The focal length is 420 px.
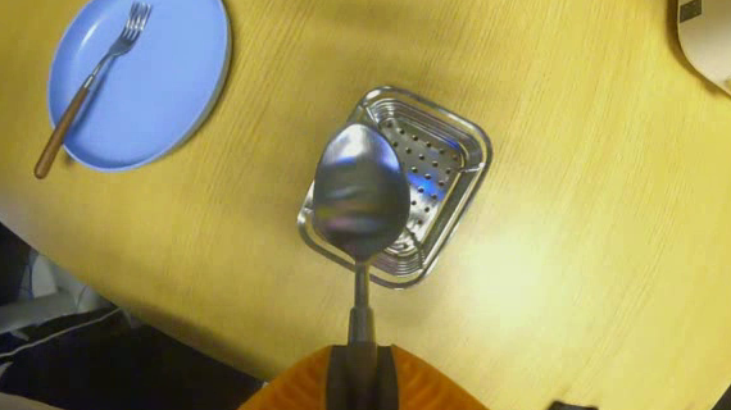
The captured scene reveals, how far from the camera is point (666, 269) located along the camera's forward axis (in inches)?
10.73

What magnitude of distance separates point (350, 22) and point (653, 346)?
0.398m

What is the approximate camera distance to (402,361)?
0.413 feet

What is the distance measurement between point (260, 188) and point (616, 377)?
0.347 m

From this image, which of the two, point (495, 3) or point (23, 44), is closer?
point (495, 3)

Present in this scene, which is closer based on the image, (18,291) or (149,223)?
(149,223)

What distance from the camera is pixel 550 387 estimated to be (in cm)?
29.1

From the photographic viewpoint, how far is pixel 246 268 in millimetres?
324

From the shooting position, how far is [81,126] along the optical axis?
33.0cm

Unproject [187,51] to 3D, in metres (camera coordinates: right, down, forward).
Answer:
(-0.153, -0.149, 0.315)

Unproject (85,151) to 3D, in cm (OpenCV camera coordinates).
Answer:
(-26.0, -5.4, 32.6)

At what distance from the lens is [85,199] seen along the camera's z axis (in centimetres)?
34.9

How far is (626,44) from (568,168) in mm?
133

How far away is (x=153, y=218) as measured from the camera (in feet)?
1.103

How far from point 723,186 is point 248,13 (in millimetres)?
443

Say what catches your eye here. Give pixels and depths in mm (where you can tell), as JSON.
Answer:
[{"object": "spoon", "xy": [359, 192]}, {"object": "holder", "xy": [421, 180]}, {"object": "blue plate", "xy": [172, 85], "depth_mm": 319}, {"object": "fork", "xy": [95, 81], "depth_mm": 329}]

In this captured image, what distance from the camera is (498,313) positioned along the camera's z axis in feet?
0.970
